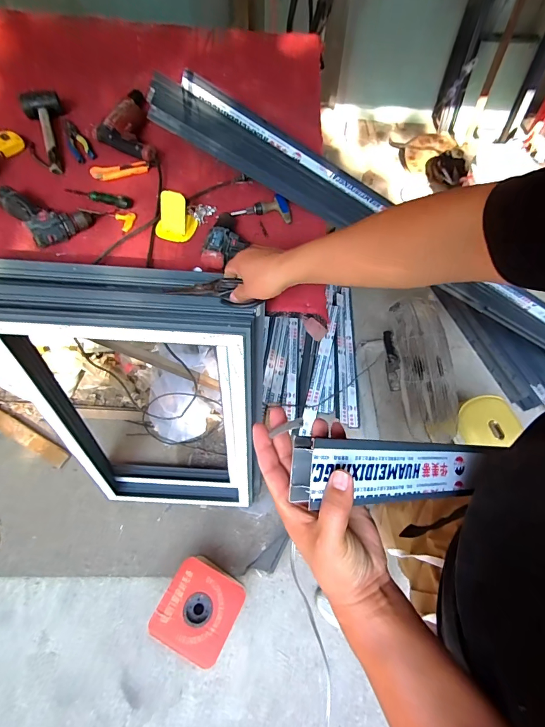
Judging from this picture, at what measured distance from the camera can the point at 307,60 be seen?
4.125ft

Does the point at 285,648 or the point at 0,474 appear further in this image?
the point at 0,474

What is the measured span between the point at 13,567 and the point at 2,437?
493 millimetres

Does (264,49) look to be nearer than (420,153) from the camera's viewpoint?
Yes

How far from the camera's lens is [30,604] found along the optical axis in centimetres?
119.3

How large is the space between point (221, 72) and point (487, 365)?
5.110ft

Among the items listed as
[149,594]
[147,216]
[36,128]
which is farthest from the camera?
[149,594]

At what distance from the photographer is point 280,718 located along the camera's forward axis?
1052 millimetres

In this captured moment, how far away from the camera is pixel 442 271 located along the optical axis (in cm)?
39.8

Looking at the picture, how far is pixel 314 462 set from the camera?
311 millimetres

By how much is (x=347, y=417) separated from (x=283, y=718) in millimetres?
986

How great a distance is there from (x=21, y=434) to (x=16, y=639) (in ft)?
2.263

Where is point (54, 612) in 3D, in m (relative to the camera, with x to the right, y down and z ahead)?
(-0.723, 0.826, 1.177)

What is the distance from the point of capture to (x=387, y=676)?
0.949ft

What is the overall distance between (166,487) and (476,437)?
1136 mm

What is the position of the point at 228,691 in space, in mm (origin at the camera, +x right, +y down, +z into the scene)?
(-136, 1016, 1080)

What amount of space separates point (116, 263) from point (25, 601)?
1.194m

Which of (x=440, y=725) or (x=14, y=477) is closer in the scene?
(x=440, y=725)

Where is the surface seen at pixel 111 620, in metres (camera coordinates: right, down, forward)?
(-0.530, 0.849, 1.164)

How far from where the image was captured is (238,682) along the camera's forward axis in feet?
3.588

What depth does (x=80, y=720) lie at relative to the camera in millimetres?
1047

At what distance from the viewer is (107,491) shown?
1.269 metres

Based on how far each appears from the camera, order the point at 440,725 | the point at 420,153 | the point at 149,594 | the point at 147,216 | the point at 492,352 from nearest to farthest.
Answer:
the point at 440,725 < the point at 147,216 < the point at 149,594 < the point at 492,352 < the point at 420,153
